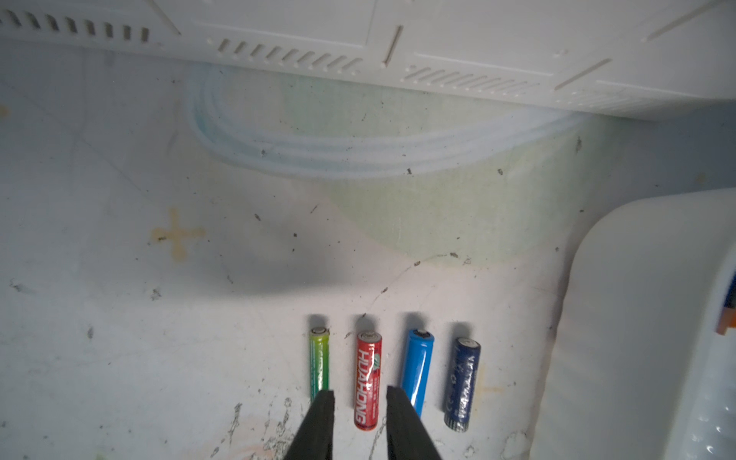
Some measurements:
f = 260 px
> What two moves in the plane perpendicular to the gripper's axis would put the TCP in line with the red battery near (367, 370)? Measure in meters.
right by 0.003 m / down by 0.026 m
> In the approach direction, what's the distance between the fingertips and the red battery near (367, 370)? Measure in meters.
0.029 m
